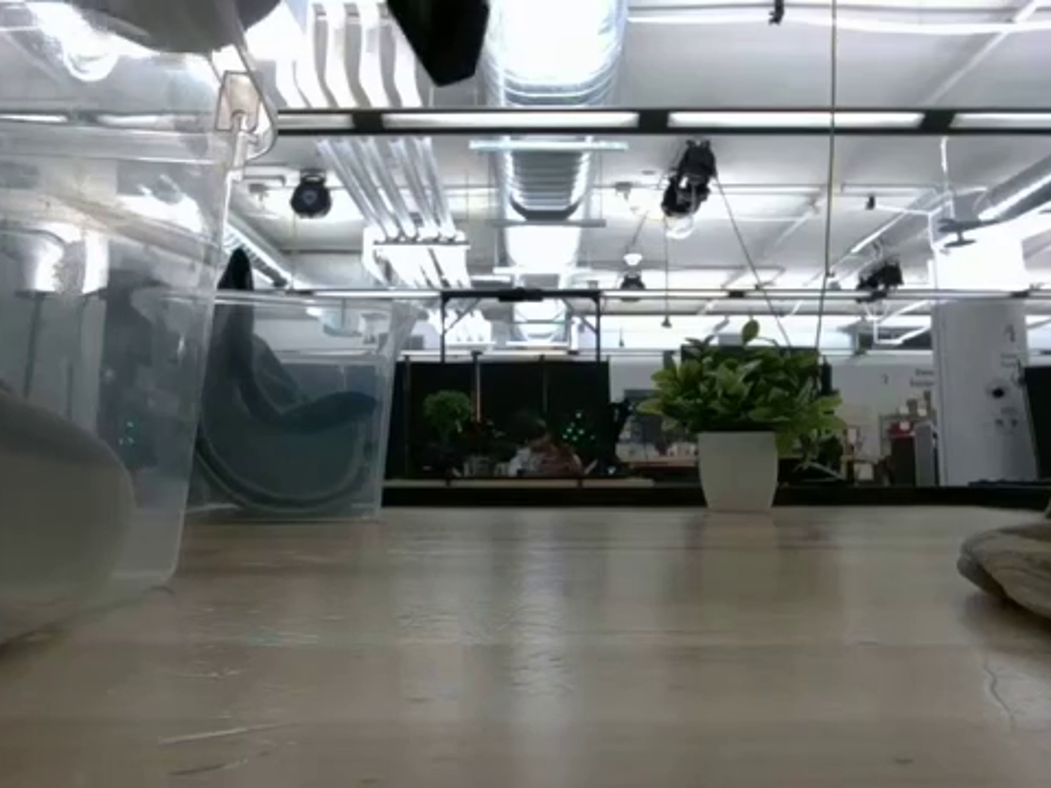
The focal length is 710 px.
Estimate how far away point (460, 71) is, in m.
0.331
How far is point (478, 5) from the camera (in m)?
0.311
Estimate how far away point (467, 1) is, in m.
0.315
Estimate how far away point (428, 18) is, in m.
0.330
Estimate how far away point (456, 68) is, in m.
0.328
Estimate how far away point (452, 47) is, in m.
0.314
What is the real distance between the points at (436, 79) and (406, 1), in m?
0.046
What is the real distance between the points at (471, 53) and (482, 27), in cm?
1.4
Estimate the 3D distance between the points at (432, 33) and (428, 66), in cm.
1.6
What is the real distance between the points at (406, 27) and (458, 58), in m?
0.041
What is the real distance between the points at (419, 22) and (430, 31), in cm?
0.9
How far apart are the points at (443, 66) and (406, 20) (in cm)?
3.8
